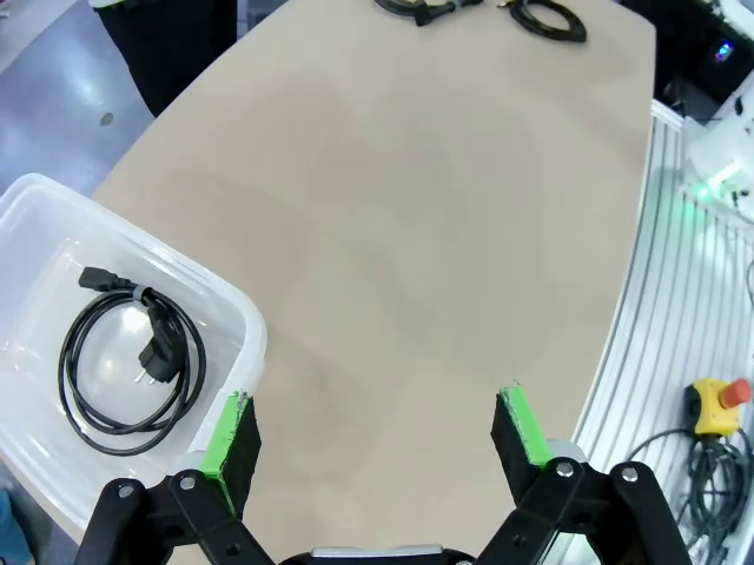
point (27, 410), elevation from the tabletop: 0.018 m.
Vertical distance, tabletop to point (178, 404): 0.029 m.
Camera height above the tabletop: 0.378 m.
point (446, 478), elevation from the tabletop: 0.000 m.
